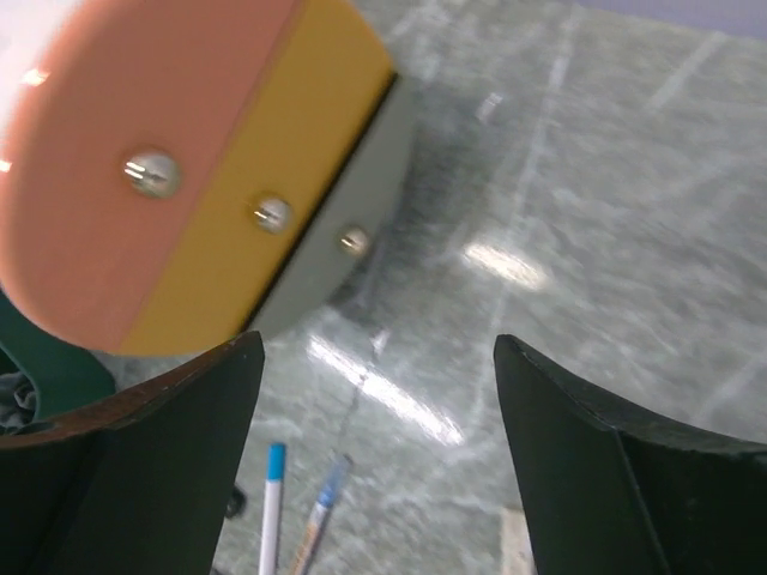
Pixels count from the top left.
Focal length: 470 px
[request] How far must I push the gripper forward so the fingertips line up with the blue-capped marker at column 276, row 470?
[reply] 5.7 cm
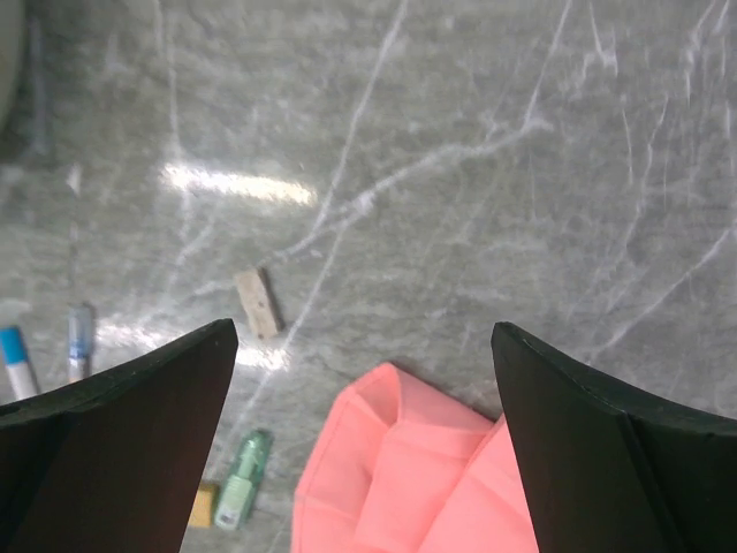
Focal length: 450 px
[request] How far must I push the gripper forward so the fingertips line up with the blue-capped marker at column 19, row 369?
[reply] 9.4 cm
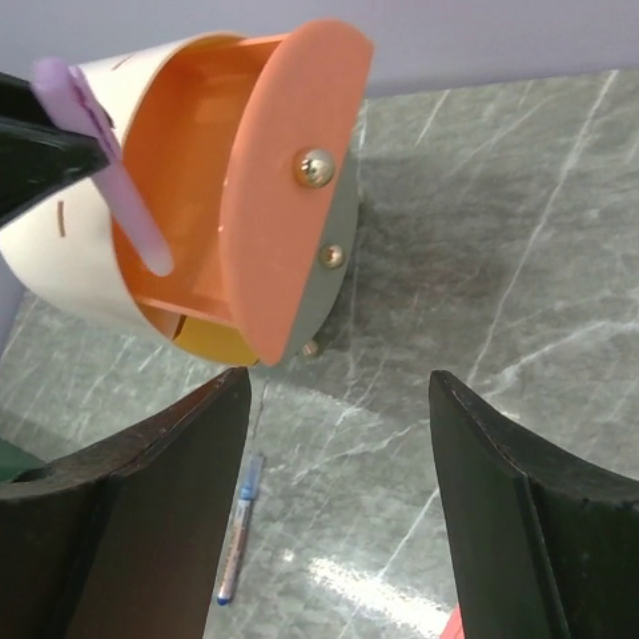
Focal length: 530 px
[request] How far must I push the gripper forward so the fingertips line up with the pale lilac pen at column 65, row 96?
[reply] 11.5 cm
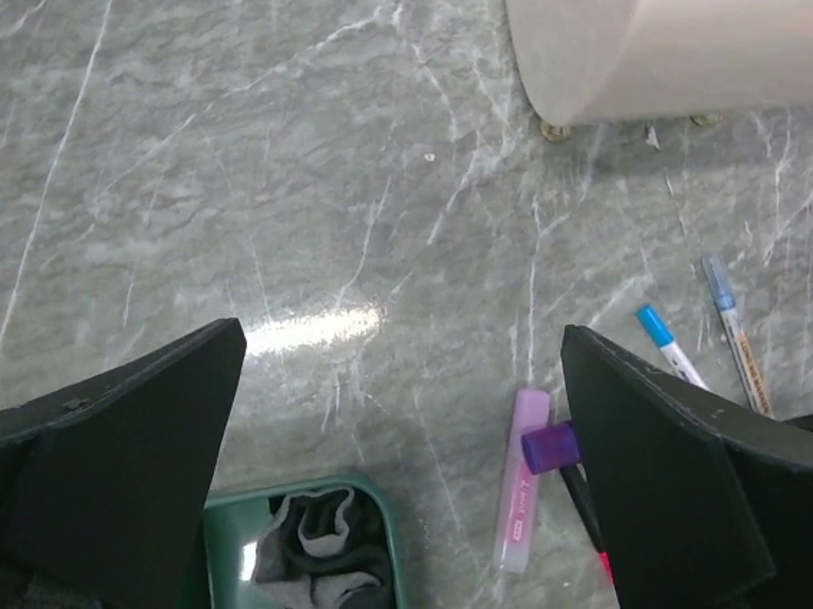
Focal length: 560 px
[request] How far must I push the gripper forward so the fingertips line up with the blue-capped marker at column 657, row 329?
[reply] 14.3 cm
